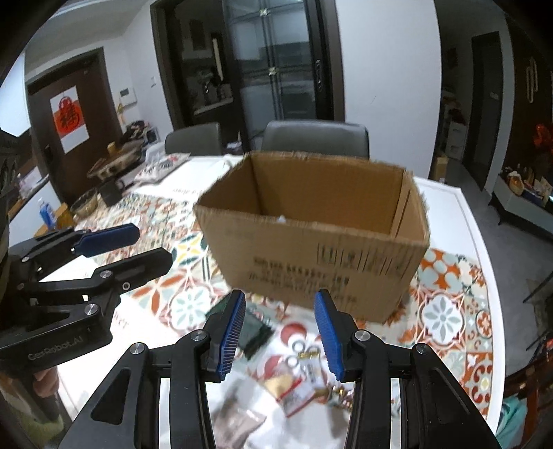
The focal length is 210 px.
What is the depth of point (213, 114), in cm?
203.9
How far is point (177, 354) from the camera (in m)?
0.065
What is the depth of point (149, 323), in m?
0.275
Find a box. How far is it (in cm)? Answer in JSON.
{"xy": [290, 225], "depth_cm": 17.3}
